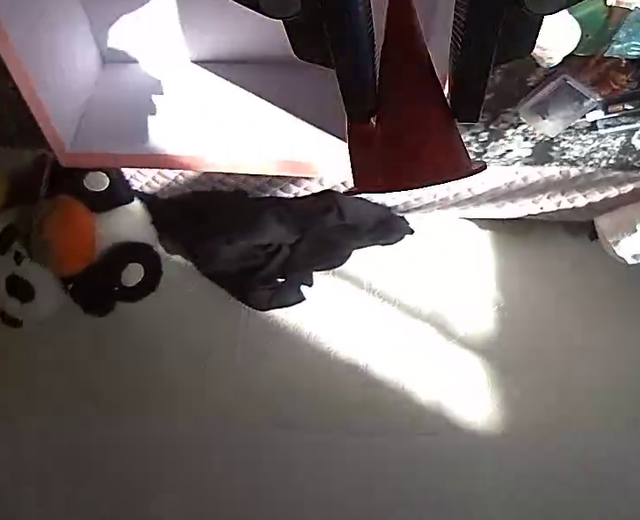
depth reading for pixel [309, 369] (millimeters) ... 818
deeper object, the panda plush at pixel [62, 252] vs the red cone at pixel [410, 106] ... panda plush
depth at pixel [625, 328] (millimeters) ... 799
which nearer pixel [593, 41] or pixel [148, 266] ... pixel [593, 41]
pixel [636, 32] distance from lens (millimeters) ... 374
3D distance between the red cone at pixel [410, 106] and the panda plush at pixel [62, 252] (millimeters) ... 656
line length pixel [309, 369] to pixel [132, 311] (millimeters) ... 315
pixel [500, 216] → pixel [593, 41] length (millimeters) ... 415
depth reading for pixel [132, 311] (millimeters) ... 870
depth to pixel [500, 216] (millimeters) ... 797
